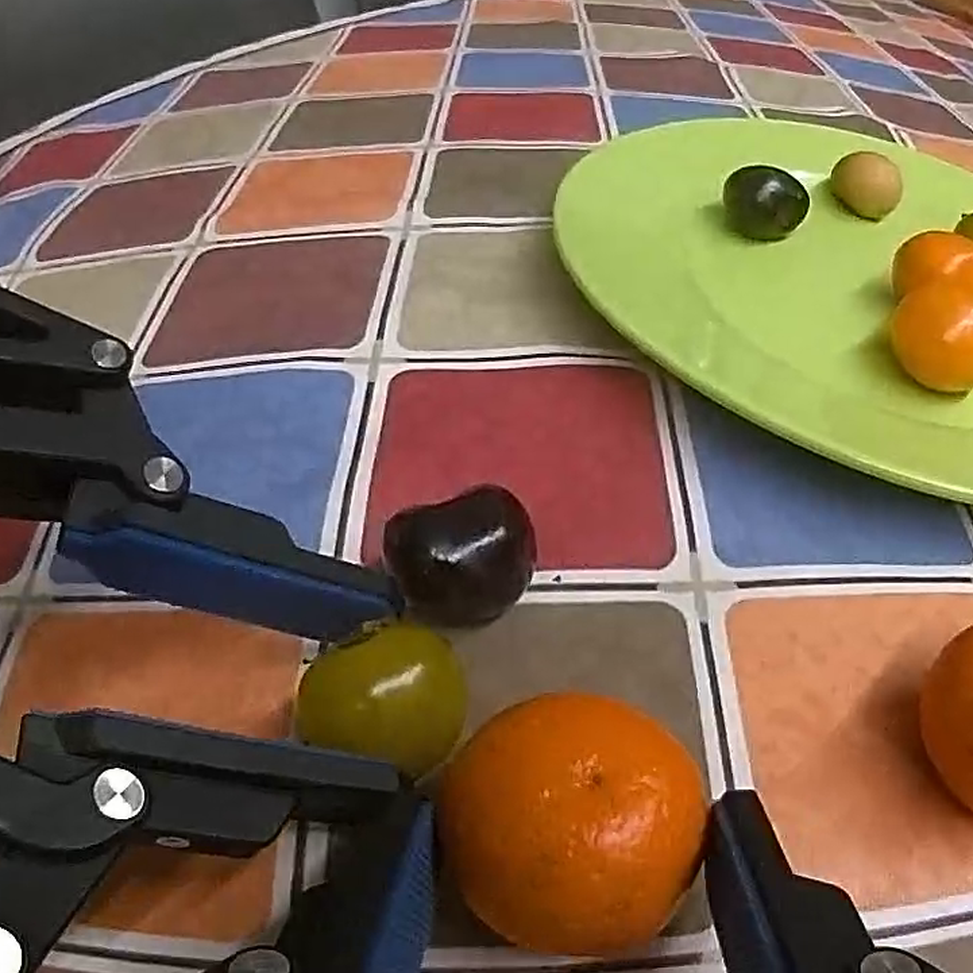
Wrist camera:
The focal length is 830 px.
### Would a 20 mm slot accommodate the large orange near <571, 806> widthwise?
no

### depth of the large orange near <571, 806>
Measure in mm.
109 mm or so.

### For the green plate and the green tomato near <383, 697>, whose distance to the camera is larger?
The green plate sits farther back.

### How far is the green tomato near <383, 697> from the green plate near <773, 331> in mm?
About 159 mm.

